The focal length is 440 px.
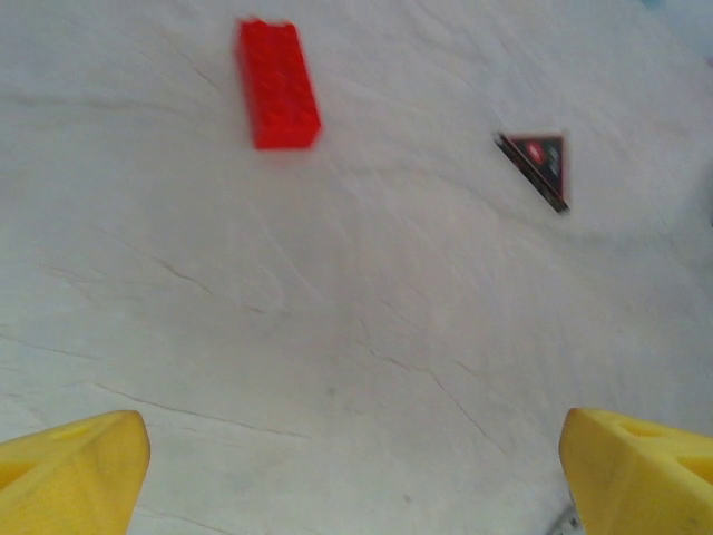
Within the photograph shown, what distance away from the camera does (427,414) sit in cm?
21.6

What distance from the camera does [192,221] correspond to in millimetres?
198

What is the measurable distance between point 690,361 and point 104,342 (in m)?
0.368

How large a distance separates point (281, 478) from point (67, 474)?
126 mm

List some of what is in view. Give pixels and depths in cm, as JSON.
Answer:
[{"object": "red brick", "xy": [279, 85], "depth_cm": 21.4}, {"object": "red triangle", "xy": [536, 165], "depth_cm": 29.4}]

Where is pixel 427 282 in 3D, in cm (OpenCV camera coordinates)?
(4.2, 0.7, 23.9)

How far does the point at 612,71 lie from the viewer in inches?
15.16

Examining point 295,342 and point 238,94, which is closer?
point 295,342

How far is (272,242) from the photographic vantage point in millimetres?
210

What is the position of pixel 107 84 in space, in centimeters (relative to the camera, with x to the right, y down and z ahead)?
(-11.3, -8.6, 20.1)

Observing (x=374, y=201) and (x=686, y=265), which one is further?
(x=686, y=265)

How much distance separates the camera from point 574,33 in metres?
0.379

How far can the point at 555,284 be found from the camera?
27.8 centimetres

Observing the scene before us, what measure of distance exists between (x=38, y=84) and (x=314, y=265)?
0.145m

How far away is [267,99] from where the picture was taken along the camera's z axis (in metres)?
0.210

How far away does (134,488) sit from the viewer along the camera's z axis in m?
0.089

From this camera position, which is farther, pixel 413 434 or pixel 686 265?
pixel 686 265

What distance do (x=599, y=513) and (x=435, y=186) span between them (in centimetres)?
20.4
